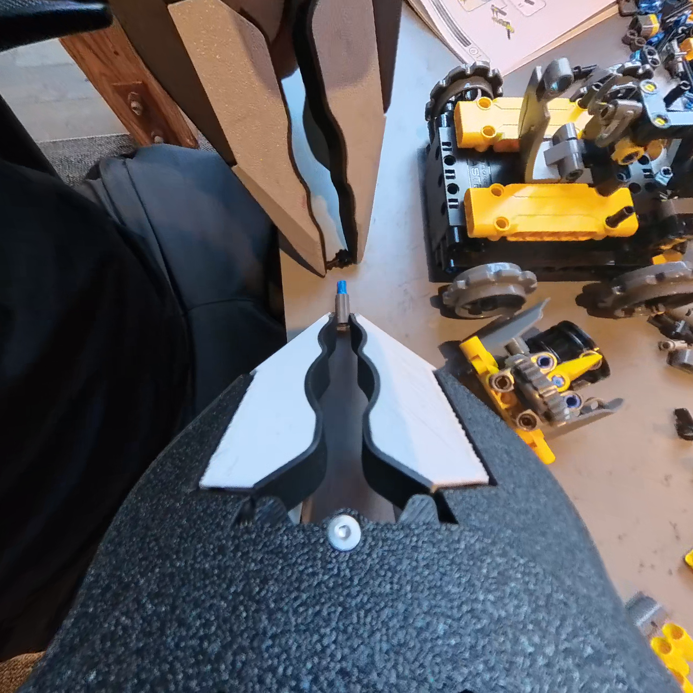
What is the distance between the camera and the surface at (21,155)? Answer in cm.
33.4 centimeters
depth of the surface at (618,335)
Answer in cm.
15.7 centimeters
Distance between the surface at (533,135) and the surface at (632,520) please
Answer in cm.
17.8 centimeters
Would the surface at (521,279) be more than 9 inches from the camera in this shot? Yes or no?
no
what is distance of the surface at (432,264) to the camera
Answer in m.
0.165 meters
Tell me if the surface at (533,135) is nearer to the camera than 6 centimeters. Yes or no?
no
